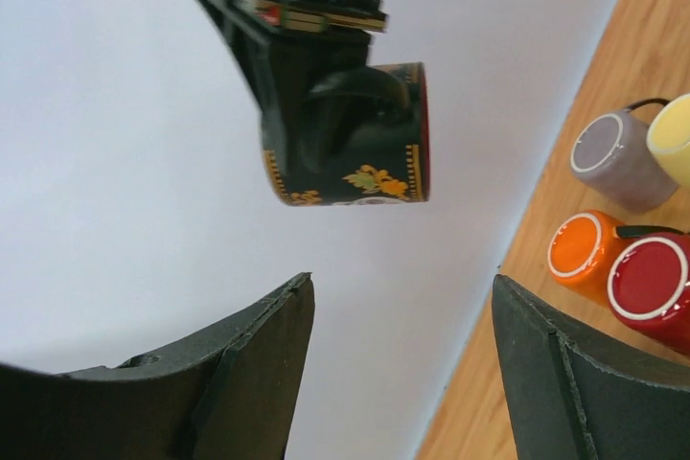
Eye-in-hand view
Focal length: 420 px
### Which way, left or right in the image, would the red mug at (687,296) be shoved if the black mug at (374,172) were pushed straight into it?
Right

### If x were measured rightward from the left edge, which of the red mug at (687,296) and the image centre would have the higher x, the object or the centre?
The object

